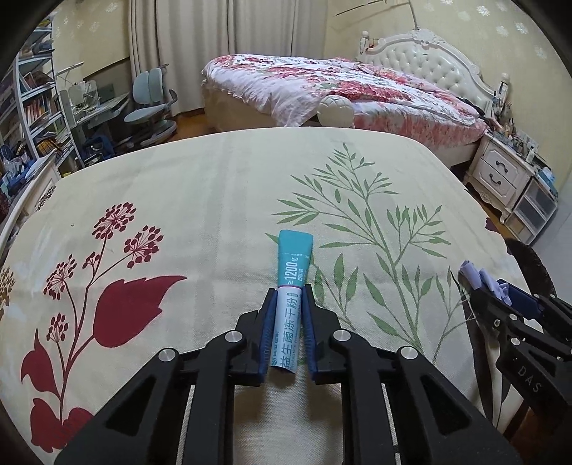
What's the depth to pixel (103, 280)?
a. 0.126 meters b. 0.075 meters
a. 0.126 meters
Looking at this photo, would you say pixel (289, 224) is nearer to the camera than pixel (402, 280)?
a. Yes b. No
b. No
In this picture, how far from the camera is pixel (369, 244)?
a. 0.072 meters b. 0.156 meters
b. 0.156 meters
